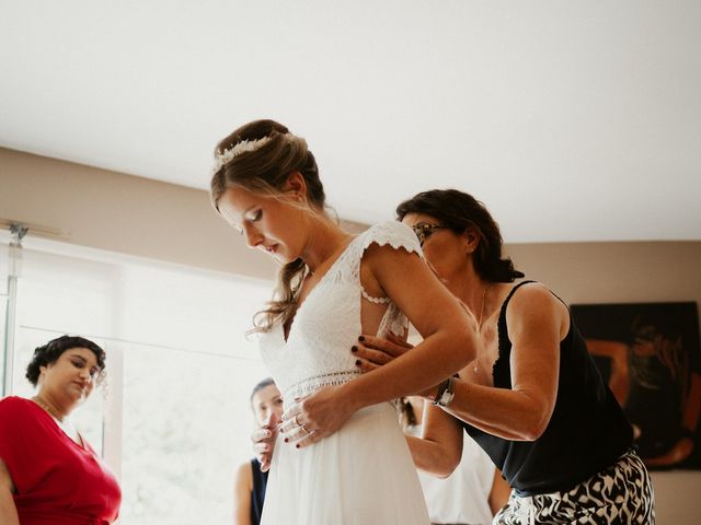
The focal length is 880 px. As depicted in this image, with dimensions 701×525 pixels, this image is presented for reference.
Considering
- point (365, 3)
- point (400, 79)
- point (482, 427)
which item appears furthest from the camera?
point (400, 79)

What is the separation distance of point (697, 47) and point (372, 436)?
238 cm

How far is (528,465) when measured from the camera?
1.77m

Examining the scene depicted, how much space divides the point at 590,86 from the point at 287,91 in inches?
47.0

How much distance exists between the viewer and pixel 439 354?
54.2 inches

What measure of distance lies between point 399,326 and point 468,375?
54 centimetres

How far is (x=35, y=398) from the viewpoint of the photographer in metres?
3.41

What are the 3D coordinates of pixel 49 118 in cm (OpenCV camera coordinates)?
(-125, -60, 367)

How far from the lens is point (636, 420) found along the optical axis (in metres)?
4.90

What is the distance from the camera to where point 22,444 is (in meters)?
3.07

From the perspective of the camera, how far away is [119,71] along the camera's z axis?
3.29 metres

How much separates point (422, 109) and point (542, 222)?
63.3 inches

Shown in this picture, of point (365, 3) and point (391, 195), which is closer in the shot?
point (365, 3)

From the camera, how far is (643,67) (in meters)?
3.32

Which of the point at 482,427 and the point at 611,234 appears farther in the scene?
the point at 611,234

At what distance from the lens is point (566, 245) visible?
533 cm

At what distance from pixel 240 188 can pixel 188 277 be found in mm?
2966

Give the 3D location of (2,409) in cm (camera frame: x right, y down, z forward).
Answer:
(-123, 52, 312)

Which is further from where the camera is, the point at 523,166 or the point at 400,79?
the point at 523,166

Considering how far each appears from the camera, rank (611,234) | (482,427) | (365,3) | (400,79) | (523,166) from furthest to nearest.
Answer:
(611,234)
(523,166)
(400,79)
(365,3)
(482,427)

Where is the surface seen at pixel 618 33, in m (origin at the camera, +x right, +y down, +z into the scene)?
(0.93, -0.80, 3.07)

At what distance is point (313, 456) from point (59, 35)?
7.10 ft

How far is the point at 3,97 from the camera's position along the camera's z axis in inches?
138
